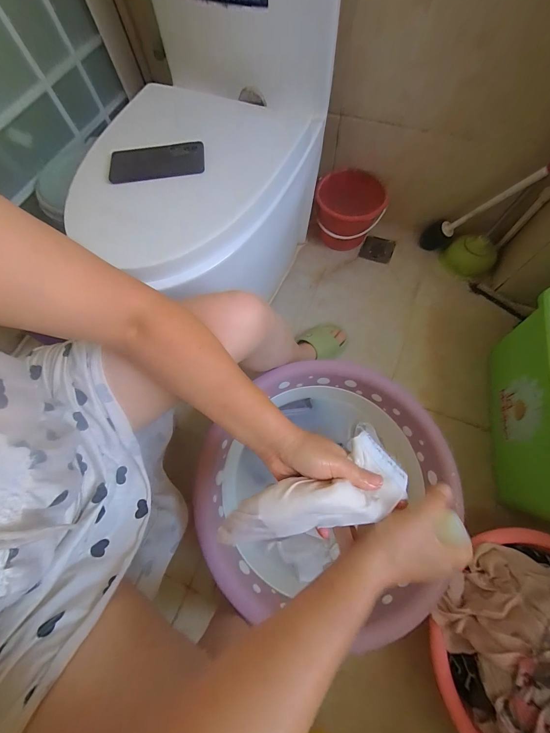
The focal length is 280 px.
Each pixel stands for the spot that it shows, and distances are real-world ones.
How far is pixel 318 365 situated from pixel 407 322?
35.1 centimetres

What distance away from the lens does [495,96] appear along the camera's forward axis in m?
0.639

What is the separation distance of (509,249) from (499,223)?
0.263ft

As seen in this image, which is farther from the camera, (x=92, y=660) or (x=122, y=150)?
(x=122, y=150)

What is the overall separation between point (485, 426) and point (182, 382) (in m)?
0.803

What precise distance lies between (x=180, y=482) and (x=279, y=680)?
0.614 metres

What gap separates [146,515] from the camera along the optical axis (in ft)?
1.371

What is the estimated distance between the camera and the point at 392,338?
79.5 centimetres

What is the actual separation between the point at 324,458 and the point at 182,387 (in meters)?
0.163

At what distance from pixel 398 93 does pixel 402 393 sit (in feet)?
2.468

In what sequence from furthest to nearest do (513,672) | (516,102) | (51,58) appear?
(51,58), (516,102), (513,672)

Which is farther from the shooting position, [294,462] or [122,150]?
[122,150]

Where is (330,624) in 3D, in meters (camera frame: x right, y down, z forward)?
(0.045, 0.207, 0.227)

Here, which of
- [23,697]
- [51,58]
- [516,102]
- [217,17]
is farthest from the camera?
[51,58]

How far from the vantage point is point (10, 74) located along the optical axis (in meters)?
0.640

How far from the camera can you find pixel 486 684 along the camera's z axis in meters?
0.439

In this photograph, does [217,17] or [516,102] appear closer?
[217,17]

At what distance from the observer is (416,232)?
3.129ft

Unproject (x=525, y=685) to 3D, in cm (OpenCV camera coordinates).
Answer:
(36.5, 46.4, 40.8)

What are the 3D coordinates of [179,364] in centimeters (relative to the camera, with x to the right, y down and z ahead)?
(-9.5, -0.2, 28.3)

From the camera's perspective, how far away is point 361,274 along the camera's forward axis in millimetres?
929

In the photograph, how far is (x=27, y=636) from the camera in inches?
10.87

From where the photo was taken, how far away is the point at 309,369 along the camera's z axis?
62.2cm
